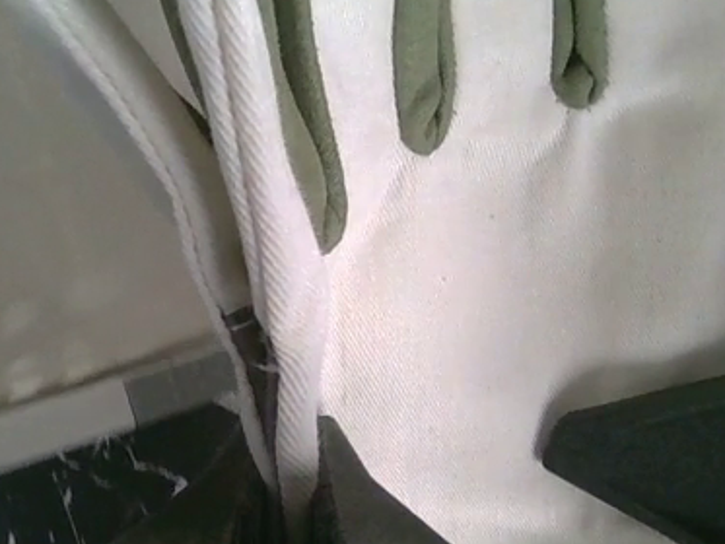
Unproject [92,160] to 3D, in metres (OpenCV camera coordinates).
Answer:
(-0.086, -0.036, 0.239)

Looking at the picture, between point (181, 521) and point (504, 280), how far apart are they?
0.092m

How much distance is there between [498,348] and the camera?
161 millimetres

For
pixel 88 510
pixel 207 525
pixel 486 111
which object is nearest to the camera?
pixel 207 525

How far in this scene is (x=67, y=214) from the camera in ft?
0.763

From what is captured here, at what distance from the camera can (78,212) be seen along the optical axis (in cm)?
23.4

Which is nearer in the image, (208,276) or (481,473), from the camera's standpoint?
(208,276)

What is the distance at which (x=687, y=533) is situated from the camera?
149 millimetres

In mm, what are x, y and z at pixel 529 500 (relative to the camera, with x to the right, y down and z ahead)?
(37, 51, 171)

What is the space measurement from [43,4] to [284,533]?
77 millimetres

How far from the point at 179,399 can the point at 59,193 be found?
0.081 meters

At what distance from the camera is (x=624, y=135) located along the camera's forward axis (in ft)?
0.501

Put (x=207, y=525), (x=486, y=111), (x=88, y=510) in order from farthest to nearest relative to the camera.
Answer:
(x=88, y=510) > (x=486, y=111) > (x=207, y=525)

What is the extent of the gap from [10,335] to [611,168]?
16.9cm

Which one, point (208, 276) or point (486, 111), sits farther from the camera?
point (486, 111)

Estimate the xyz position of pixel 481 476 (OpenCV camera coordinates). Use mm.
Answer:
(26, 45, 167)

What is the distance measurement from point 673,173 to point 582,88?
24 millimetres

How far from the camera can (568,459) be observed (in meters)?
0.157

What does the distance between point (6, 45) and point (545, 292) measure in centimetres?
18.4

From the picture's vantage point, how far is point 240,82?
94mm

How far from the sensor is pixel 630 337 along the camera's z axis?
0.522 feet

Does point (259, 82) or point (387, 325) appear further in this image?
point (387, 325)

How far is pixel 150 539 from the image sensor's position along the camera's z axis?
0.081 meters
